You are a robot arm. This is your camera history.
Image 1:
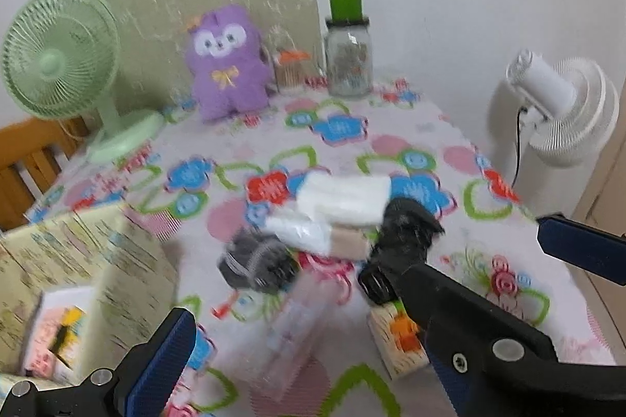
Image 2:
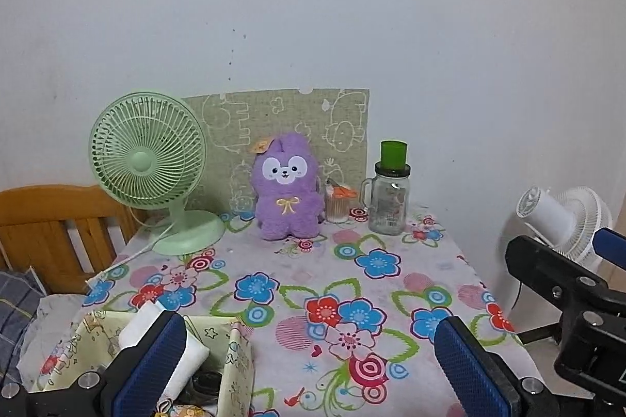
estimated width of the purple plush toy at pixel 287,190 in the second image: 13.0 centimeters
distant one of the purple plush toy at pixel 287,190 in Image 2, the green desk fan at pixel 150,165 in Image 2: The purple plush toy
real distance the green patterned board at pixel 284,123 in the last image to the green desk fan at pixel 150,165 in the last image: 31.9 centimeters
